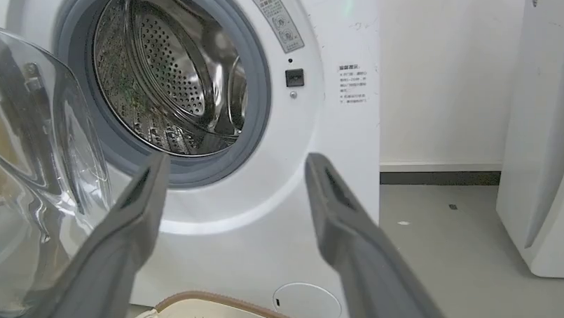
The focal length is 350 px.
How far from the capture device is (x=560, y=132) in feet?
1.989

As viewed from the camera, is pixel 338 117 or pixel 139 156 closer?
pixel 338 117

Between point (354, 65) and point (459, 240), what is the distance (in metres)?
0.615

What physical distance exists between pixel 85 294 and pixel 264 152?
436 millimetres

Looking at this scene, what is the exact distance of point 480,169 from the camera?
98.4 cm

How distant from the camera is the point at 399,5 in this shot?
2.695ft

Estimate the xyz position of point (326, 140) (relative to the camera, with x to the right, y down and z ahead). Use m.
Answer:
(0.056, -0.024, 0.455)

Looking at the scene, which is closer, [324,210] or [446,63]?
[324,210]

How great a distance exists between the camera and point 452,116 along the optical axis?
0.926m

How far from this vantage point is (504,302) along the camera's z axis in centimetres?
69.6

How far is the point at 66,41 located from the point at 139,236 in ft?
1.656

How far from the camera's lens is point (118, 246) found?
0.072m

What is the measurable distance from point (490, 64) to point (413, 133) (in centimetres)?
22.9

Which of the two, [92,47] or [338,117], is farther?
[92,47]

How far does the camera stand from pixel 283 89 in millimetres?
446

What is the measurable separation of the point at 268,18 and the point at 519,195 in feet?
2.109

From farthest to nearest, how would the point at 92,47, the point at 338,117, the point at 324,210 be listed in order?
the point at 92,47
the point at 338,117
the point at 324,210

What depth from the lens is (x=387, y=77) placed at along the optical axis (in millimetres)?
902

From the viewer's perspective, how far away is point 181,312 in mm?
562

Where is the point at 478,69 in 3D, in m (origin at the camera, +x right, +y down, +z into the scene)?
(0.459, -0.211, 0.866)

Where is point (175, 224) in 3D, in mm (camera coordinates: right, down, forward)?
(-183, 112, 579)

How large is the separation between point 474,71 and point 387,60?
0.654 ft

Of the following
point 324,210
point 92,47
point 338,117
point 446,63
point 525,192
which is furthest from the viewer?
point 446,63
